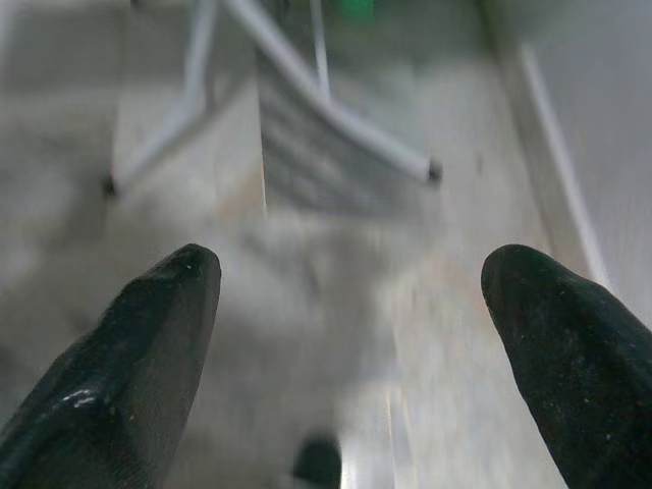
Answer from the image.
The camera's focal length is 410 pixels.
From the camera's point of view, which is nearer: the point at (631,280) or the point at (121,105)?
point at (631,280)

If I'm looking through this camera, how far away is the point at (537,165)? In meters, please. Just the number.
0.715

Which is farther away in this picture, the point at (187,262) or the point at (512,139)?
point at (512,139)

